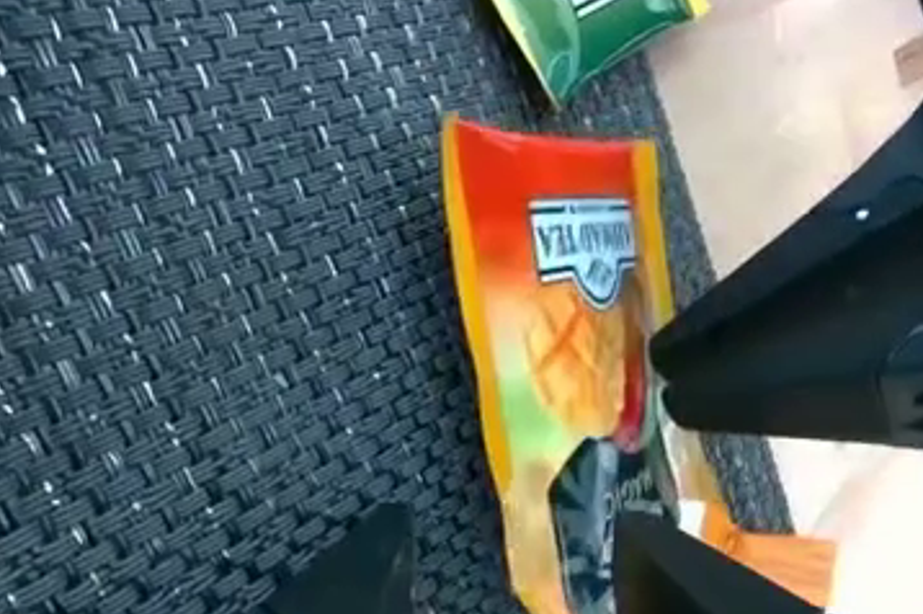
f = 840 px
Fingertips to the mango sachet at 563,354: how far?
~3.3 cm

